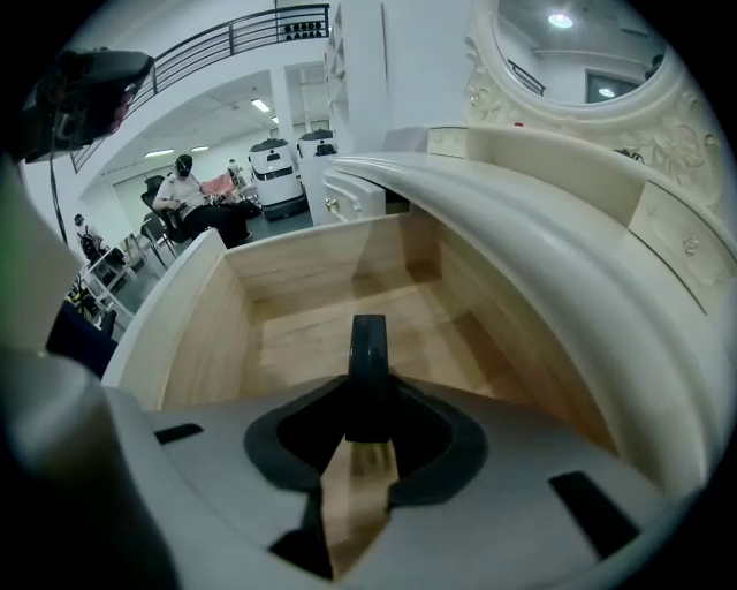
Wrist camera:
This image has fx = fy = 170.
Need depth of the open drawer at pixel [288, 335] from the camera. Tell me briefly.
6.9 in.
